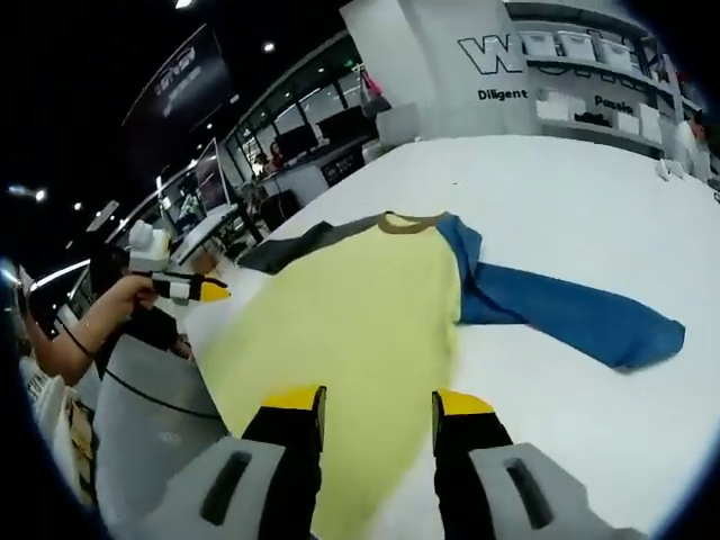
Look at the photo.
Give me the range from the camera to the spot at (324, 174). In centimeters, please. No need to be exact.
Roughly 206 cm
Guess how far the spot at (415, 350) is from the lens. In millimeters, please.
Roughly 218 mm
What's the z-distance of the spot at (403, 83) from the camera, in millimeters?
Roughly 1815 mm
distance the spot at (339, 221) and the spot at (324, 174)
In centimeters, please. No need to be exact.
Roughly 180 cm
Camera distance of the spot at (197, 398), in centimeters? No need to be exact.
Roughly 26 cm
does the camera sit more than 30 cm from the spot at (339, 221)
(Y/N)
Y
